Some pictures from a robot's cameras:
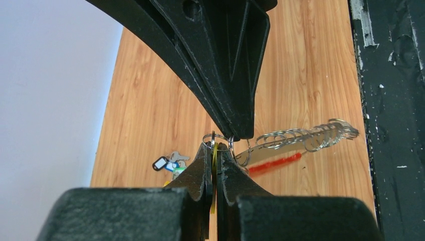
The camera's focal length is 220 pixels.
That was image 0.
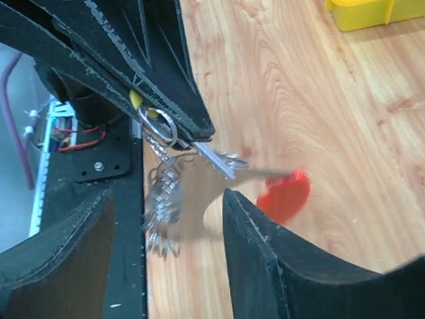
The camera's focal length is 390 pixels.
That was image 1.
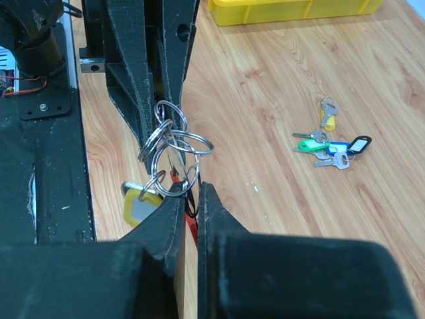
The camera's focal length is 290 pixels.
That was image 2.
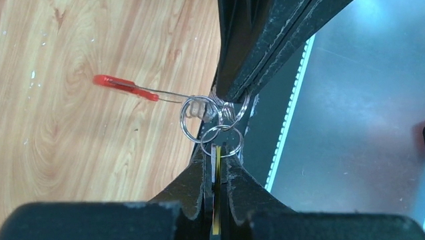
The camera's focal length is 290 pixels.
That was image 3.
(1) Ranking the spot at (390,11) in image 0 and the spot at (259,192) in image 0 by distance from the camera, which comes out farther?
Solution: The spot at (390,11) in image 0
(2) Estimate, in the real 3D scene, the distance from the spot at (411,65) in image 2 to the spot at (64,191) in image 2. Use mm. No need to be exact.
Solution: 631 mm
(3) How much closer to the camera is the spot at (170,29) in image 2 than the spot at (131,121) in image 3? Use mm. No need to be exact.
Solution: 220 mm
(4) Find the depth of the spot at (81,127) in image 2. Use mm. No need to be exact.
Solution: 395 mm
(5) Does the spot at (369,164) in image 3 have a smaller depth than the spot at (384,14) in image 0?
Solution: No
